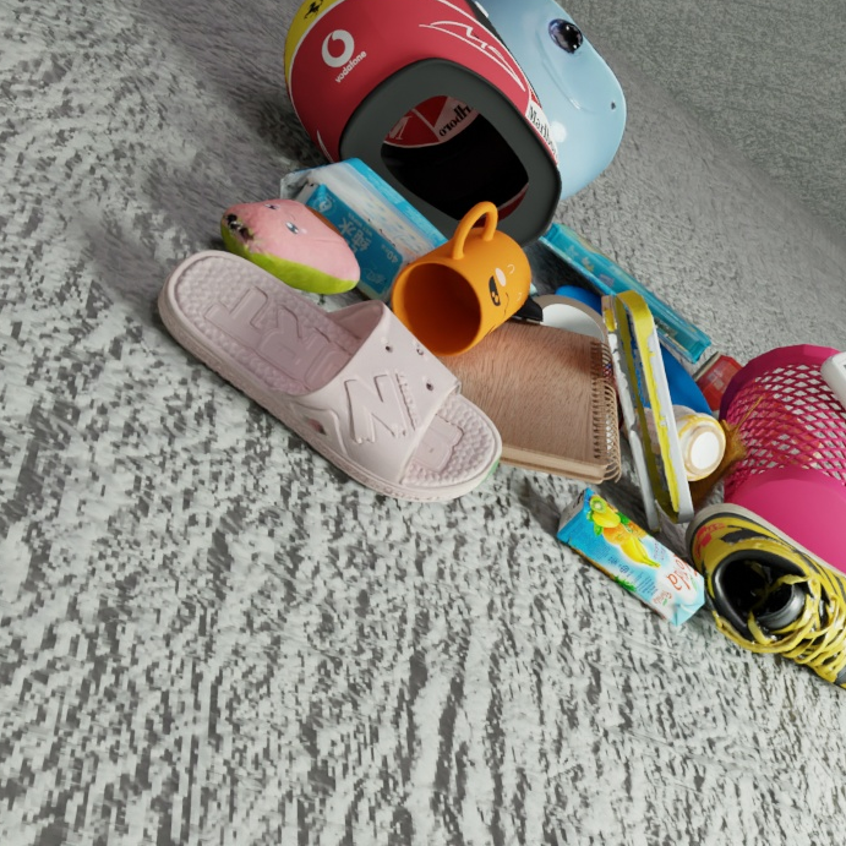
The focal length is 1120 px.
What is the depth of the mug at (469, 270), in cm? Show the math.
Edges: (411, 333), (515, 241)
Actual size across the line of sight ~ 10.8 cm
Size in pixels = sqrt((515 - 411)**2 + (333 - 241)**2) = 139 px
Distance = focal length * actual size / size in pixels = 1120 * 10.8 / 139 = 87.0 cm
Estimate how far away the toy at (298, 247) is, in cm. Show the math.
Edges: (227, 209), (358, 282)
Actual size across the line of sight ~ 11.0 cm
Size in pixels = sqrt((358 - 227)**2 + (282 - 209)**2) = 150 px
Distance = focal length * actual size / size in pixels = 1120 * 11.0 / 150 = 82.1 cm
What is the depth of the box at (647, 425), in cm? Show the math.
Edges: (625, 290), (671, 523)
Actual size across the line of sight ~ 19.9 cm
Size in pixels = sqrt((671 - 625)**2 + (523 - 290)**2) = 237 px
Distance = focal length * actual size / size in pixels = 1120 * 19.9 / 237 = 94.0 cm
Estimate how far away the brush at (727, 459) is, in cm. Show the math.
Edges: (735, 424), (697, 508)
Actual size across the line of sight ~ 8.6 cm
Size in pixels = sqrt((735 - 697)**2 + (508 - 424)**2) = 92 px
Distance = focal length * actual size / size in pixels = 1120 * 8.6 / 92 = 104.7 cm
